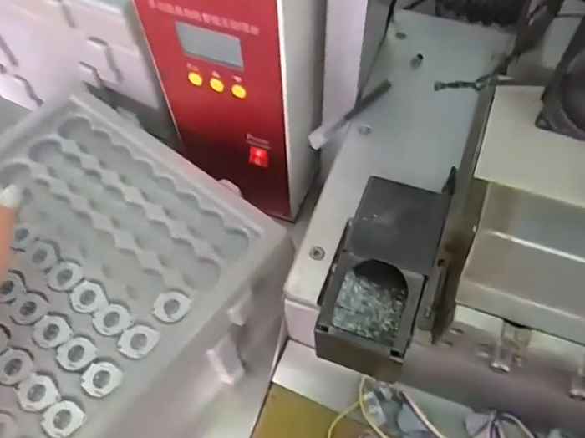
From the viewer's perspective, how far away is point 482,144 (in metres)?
0.36

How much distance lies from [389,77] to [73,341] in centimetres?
34.8

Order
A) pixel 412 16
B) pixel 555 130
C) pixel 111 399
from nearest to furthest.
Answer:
pixel 555 130
pixel 111 399
pixel 412 16

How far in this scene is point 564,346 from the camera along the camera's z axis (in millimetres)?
283

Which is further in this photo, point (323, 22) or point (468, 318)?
point (323, 22)

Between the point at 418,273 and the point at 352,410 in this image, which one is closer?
the point at 418,273

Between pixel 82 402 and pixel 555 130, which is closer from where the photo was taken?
pixel 555 130

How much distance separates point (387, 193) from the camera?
33.3 centimetres

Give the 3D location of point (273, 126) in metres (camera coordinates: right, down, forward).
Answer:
(-0.016, -0.078, 0.434)

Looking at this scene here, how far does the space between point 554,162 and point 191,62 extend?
0.913ft

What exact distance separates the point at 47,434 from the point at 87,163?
9.44 inches

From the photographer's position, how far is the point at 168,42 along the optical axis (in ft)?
1.32

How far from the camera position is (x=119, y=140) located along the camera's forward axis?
497mm

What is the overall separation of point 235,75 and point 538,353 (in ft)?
0.95

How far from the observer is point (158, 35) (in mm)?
398

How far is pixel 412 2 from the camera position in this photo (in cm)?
69.3

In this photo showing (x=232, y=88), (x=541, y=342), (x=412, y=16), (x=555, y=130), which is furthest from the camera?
(x=412, y=16)

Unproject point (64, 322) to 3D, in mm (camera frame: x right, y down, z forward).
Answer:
(-179, 81, 402)

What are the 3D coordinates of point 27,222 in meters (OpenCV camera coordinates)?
(-0.233, 0.003, 0.450)

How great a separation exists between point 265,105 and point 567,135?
0.725ft

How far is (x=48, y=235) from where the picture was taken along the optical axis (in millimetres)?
447

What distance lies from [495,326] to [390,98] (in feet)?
0.79

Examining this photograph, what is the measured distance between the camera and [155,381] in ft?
1.23
